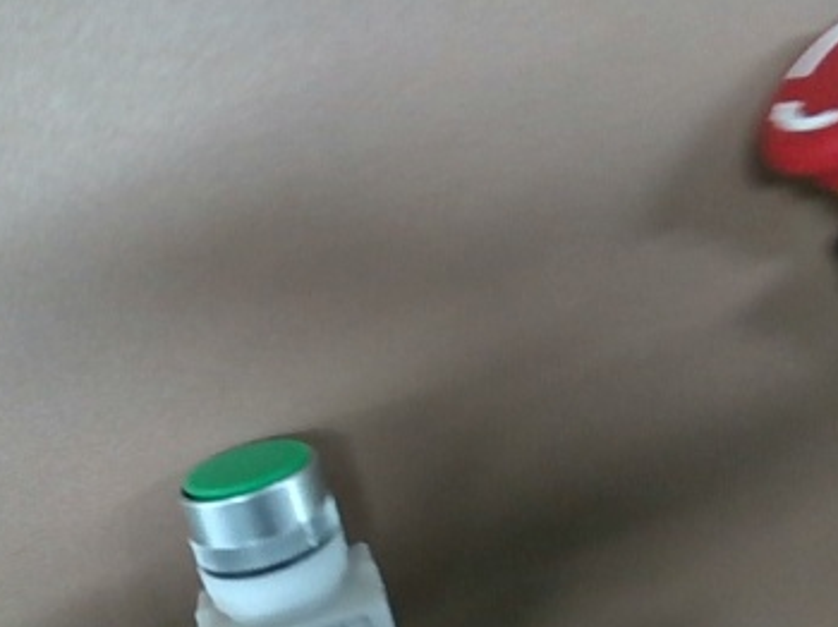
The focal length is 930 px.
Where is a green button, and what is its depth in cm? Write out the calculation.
Position in the image: (247, 470)
Endpoints: (184, 489), (309, 448)
Size in the image = sqrt((309 - 184)**2 + (489 - 448)**2) = 132 px
True size ~ 2.4 cm
Depth = focal length * true size / size in the image = 930 * 2.4 / 132 = 16.9 cm
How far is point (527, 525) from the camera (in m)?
0.201
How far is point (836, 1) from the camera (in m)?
0.180
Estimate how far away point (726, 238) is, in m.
0.190
